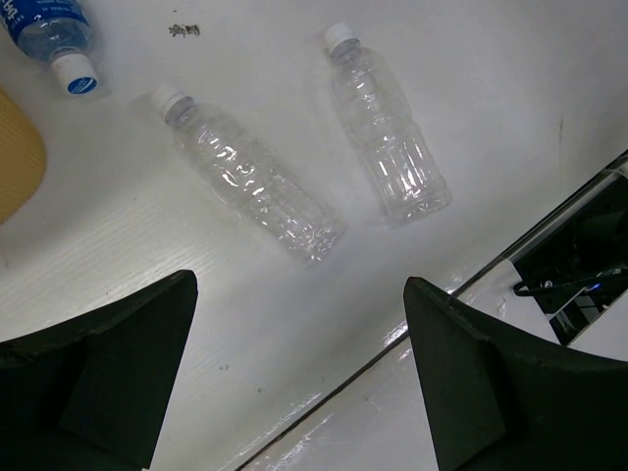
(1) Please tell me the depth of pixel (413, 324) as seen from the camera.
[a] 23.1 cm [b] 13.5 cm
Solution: [b] 13.5 cm
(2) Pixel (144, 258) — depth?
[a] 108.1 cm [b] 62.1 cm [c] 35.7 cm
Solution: [c] 35.7 cm
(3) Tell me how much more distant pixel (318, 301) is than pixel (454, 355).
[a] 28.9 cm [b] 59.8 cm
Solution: [a] 28.9 cm
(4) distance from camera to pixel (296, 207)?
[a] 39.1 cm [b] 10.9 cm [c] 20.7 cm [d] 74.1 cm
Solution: [a] 39.1 cm
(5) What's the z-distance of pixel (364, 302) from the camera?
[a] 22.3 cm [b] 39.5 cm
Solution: [b] 39.5 cm
